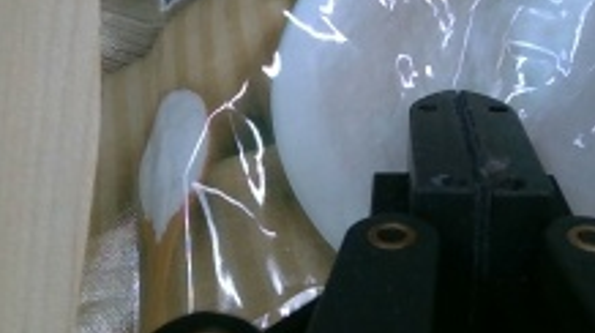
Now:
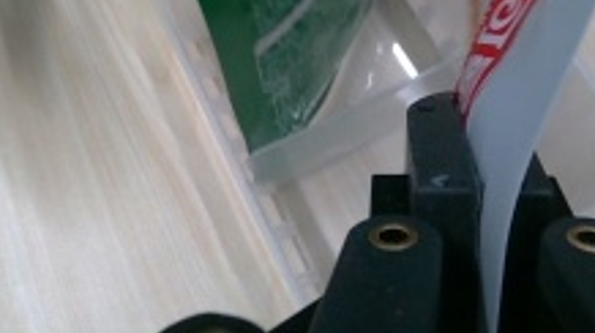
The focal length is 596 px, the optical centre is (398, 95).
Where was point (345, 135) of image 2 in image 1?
out of view
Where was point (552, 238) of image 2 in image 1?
on the gripper
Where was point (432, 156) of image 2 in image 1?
on the gripper
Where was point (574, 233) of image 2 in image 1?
on the gripper
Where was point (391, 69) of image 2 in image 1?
out of view
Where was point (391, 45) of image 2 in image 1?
out of view
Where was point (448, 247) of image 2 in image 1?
on the gripper
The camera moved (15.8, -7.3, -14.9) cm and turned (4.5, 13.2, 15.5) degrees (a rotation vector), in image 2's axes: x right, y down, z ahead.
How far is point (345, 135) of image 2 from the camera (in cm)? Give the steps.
Same point in image 1: out of view, so can't triangulate
Estimated depth: about 29.0 cm
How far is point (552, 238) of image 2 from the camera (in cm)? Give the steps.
Same point in image 1: it moves with the camera, so can't triangulate
Estimated depth: about 6.9 cm
